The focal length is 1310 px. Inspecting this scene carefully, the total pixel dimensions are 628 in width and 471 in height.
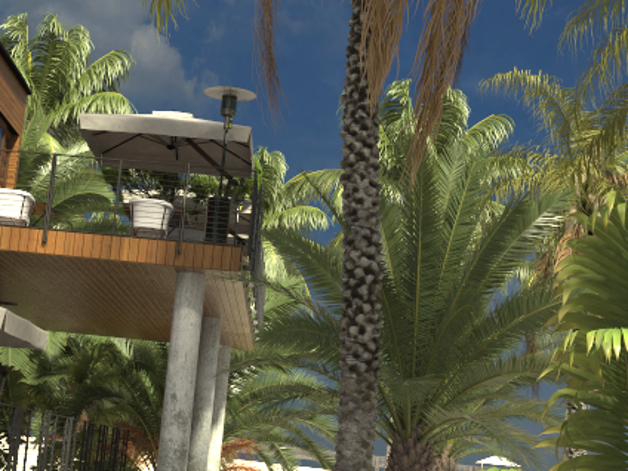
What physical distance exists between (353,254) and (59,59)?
103 ft

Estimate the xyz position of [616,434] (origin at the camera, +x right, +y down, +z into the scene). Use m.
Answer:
(1.46, 0.97, 6.56)

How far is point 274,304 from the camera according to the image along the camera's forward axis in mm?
30164

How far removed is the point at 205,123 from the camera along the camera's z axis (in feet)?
59.0

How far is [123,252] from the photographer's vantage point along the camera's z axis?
53.8ft

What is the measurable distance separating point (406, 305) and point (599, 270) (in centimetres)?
722

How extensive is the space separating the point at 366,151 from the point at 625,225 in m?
6.94

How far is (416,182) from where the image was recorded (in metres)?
14.9

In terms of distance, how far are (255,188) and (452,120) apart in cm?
2892

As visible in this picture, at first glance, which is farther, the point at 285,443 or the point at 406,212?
the point at 285,443

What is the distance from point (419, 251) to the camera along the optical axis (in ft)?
47.4

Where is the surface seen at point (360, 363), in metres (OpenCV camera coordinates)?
(0.45, 1.26, 13.02)

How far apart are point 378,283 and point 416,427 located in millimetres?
2078

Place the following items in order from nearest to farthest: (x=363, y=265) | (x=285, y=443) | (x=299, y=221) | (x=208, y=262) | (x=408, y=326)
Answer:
1. (x=363, y=265)
2. (x=408, y=326)
3. (x=208, y=262)
4. (x=285, y=443)
5. (x=299, y=221)

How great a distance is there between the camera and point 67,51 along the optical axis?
4117cm

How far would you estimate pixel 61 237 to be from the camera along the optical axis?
1640cm

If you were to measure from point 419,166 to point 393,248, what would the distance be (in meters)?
1.23

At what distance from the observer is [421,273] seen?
14487 millimetres

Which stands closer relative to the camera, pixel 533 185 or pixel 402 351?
pixel 402 351

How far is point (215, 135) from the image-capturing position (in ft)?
58.9

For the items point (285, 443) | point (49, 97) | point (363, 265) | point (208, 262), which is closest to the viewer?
point (363, 265)

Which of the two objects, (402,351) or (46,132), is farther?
(46,132)

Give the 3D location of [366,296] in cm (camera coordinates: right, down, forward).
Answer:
(51, 61, 1315)
